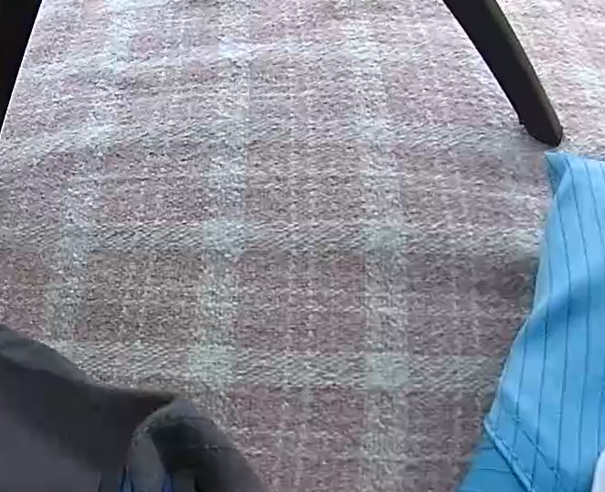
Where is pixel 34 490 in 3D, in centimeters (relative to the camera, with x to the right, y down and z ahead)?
(-6.6, 6.1, 12.0)

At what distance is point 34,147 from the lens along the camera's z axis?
0.601 feet

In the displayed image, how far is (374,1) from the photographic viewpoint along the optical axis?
211 mm

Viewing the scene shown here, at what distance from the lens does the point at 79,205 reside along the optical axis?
0.171 meters

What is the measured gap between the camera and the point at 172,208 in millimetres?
169

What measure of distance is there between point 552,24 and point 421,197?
0.394 feet

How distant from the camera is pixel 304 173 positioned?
0.571 feet

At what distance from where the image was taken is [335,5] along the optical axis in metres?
0.210

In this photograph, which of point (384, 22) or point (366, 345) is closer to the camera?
point (366, 345)

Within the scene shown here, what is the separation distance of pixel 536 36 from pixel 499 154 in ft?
0.242

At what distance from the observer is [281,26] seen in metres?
0.206

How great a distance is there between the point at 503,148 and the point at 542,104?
0.87 inches

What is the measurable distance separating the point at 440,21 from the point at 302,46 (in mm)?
57

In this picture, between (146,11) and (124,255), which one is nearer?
(124,255)

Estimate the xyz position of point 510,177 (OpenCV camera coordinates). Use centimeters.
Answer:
(6.8, -2.3, 17.3)

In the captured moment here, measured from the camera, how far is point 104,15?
0.707 feet
